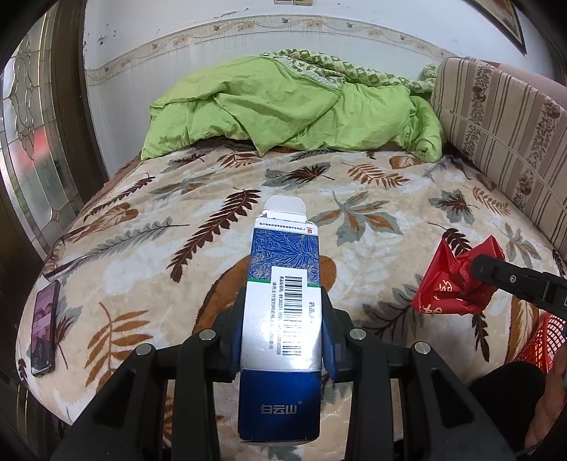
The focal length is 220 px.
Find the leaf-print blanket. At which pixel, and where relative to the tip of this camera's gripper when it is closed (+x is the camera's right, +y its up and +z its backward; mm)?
(177, 231), offset (-164, 43, -183)

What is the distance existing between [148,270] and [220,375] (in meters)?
0.236

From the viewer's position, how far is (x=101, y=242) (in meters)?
0.295

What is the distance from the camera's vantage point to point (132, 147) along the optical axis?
846 millimetres

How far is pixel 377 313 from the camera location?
0.627ft

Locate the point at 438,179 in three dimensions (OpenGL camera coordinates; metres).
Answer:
(0.401, 0.147, -0.444)

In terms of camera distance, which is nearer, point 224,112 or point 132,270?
point 132,270

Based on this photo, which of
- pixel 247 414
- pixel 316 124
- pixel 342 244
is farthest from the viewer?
pixel 316 124

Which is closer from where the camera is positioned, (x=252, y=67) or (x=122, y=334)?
(x=122, y=334)

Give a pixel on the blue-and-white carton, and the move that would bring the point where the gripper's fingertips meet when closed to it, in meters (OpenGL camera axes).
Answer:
(284, 301), offset (0.001, 0.006, 0.039)

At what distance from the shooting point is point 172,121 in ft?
1.902

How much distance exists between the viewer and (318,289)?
0.097 metres

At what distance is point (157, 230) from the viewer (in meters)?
0.315

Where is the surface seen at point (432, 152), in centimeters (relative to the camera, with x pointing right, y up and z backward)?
(47.5, 26.6, -53.3)

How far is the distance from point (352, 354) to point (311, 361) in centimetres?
1.9

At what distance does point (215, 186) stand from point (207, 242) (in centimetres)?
16.9

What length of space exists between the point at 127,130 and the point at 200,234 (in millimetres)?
970

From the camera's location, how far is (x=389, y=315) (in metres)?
0.188

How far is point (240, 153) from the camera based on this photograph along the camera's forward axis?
572 millimetres
